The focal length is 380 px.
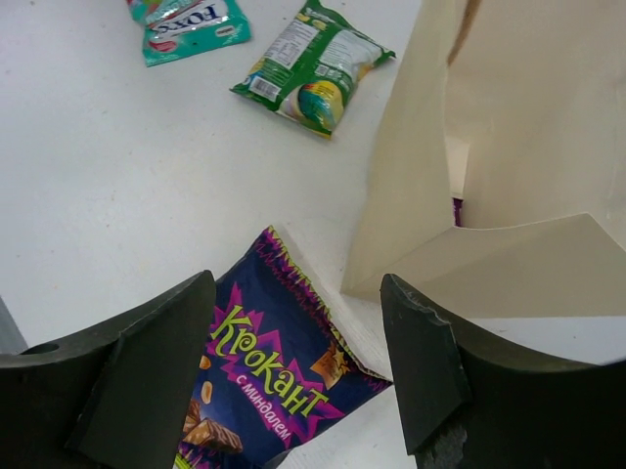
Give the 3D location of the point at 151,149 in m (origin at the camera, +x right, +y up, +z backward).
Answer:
(-0.192, 0.107, -0.450)

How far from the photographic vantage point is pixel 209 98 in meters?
0.464

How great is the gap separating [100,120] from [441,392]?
19.90 inches

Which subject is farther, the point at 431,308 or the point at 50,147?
the point at 50,147

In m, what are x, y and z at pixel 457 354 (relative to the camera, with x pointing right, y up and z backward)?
(0.029, -0.023, -0.076)

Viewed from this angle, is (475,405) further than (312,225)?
No

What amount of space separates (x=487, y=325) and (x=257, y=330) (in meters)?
0.241

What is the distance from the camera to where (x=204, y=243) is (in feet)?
1.388

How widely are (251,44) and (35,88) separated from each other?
274 millimetres

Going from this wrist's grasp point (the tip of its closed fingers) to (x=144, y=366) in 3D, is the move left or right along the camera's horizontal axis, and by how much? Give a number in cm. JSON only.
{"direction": "left", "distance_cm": 3.3}

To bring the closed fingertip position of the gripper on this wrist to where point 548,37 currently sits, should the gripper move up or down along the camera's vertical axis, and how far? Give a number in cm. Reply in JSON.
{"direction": "up", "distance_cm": 15.8}

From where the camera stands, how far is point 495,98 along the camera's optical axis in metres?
0.347

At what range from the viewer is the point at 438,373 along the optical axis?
85 mm

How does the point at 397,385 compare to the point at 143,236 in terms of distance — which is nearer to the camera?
the point at 397,385

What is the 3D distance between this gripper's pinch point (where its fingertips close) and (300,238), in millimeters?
274

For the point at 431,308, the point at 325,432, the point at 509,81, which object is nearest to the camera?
the point at 431,308

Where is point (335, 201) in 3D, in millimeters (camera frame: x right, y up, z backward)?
(24, 43, -432)

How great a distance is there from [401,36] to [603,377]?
52.3 cm

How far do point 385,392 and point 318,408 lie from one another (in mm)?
86

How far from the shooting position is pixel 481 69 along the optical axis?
0.327 m

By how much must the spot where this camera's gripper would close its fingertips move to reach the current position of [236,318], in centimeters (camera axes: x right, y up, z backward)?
(-6.3, -5.4, -19.6)

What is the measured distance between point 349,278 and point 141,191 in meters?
0.259

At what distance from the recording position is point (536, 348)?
39.6cm

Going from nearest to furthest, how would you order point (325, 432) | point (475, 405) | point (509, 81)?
point (475, 405)
point (509, 81)
point (325, 432)

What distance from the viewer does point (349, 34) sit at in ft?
1.457

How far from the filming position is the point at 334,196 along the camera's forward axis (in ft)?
1.422

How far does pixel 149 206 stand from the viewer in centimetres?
43.4
